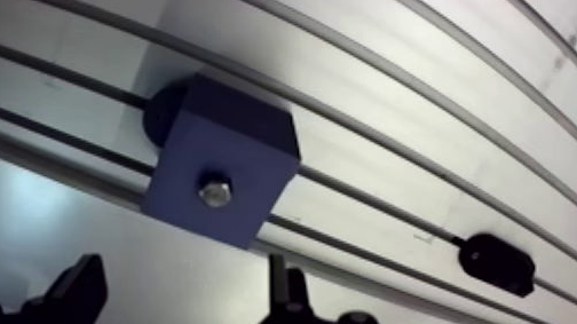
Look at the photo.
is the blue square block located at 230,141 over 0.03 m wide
yes
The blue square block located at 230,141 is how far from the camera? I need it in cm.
The blue square block located at 230,141 appears at a camera distance of 24.1 cm.
